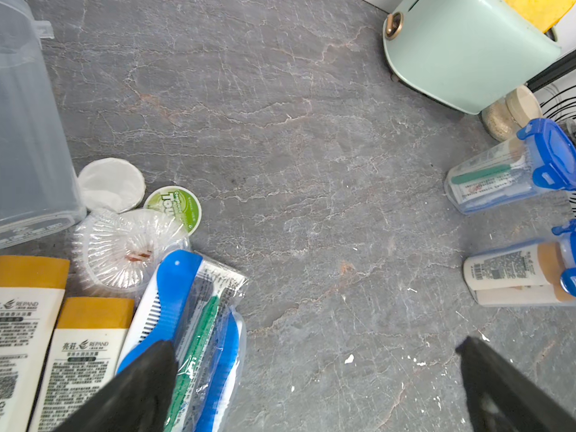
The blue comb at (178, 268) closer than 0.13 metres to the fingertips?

No

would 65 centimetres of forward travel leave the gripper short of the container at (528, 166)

No

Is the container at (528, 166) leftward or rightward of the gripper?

Right

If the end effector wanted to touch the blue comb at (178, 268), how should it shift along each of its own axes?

0.106 metres to the left; 0.076 metres down; 0.117 metres forward

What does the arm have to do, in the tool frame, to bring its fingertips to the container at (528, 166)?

0.258 metres to the right; 0.066 metres down; 0.271 metres forward

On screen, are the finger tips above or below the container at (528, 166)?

Below

